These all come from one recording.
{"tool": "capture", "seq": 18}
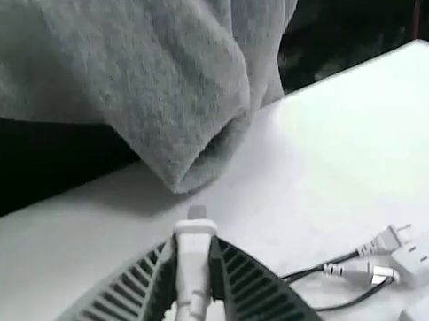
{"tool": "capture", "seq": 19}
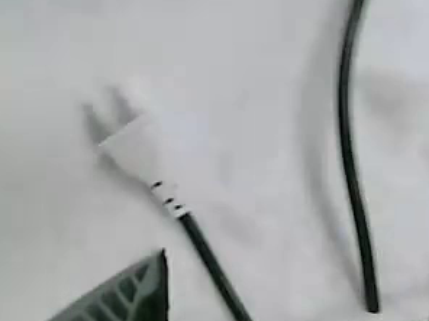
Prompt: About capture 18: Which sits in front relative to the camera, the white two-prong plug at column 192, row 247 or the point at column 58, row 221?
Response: white two-prong plug at column 192, row 247

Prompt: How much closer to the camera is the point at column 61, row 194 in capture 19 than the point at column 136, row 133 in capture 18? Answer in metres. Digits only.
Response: 0.110

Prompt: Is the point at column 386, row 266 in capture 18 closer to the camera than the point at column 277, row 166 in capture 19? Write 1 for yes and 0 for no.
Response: 0

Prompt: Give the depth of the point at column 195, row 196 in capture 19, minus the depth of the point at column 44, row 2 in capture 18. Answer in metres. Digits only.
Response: -0.057

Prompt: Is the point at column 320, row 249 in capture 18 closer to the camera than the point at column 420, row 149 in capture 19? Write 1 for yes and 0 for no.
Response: 0

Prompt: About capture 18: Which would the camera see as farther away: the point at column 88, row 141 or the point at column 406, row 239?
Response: point at column 88, row 141

